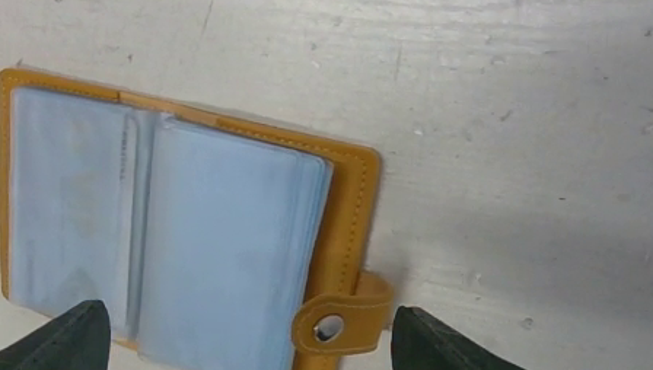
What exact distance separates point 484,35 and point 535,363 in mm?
102

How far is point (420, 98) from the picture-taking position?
20.2cm

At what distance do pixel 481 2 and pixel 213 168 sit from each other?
0.098 metres

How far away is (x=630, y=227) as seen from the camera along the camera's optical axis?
18.9 cm

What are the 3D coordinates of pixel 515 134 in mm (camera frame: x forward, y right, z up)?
(195, 55, 14)

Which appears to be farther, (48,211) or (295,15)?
(48,211)

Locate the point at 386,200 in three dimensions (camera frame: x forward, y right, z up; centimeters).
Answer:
(21.0, 1.9, -0.5)

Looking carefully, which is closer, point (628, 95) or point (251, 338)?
point (628, 95)

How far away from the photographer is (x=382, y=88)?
20.5cm

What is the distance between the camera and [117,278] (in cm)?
24.2

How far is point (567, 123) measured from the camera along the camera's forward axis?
190 millimetres

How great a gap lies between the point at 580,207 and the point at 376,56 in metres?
0.076

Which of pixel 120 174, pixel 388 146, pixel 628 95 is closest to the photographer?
pixel 628 95

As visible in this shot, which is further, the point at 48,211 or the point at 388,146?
the point at 48,211

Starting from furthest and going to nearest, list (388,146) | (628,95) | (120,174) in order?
(120,174), (388,146), (628,95)

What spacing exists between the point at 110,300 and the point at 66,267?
0.081 ft

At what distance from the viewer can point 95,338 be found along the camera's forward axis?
129 mm

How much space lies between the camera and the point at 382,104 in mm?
206

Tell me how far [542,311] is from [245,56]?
0.416ft

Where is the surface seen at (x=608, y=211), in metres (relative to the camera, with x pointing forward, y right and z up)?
(0.190, 0.080, -0.008)

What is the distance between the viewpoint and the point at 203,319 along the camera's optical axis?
226 mm

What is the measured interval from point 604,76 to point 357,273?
9.4cm

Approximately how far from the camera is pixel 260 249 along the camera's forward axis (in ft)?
0.703
